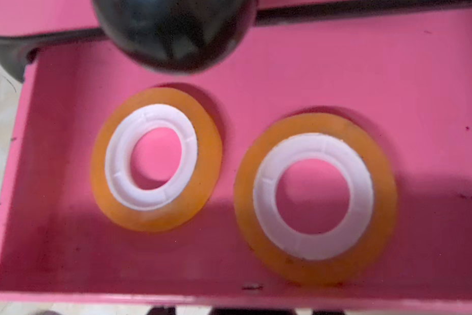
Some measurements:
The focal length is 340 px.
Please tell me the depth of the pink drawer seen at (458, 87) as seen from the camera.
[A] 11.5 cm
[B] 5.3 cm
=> A
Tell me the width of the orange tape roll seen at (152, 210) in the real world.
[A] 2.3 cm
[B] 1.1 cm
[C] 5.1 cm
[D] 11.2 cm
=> C
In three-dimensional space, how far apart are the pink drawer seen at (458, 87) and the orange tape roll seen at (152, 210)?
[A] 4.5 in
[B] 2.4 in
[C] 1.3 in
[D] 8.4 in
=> A
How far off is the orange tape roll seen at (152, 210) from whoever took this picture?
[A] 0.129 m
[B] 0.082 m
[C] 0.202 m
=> A
